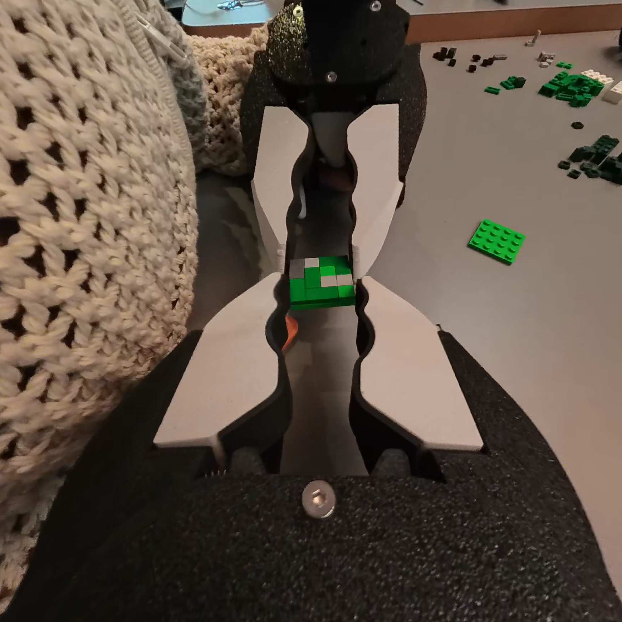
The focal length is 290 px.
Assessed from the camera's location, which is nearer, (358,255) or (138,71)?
(138,71)

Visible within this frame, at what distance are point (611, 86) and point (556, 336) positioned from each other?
15.23 inches

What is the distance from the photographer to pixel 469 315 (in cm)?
18.3

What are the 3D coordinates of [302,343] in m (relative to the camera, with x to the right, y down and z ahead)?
(-0.005, 0.019, 0.177)

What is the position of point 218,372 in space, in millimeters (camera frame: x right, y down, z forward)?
(-25, 16, 80)

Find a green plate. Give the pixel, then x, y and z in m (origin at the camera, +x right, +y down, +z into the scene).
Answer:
[498, 240], at (0.141, -0.053, 0.208)

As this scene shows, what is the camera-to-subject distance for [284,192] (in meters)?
0.149

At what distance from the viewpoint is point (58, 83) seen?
6.8 cm

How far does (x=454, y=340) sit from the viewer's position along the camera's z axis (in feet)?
0.289

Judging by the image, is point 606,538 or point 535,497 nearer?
point 535,497

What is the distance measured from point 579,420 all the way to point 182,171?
0.235 meters

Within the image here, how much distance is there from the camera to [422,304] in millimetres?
188

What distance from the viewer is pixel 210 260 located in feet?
0.691

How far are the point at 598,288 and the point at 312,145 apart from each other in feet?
0.698

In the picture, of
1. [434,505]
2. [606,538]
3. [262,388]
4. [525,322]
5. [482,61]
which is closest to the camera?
[434,505]

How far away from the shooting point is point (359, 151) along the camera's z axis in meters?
0.143

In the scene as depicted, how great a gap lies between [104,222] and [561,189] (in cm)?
32.7

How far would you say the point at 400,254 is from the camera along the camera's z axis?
0.685 feet
